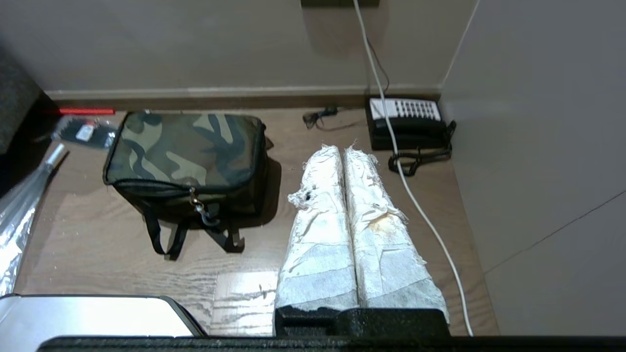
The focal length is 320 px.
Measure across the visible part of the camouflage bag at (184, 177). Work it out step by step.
True size ~ 30.0 cm
Opposite edges: (184, 240), (186, 114)
Apparent size = sqrt((186 - 184)**2 + (240 - 114)**2) = 126 px
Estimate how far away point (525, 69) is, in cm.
55.9
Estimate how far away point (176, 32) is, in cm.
75.6
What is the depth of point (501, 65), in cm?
63.0
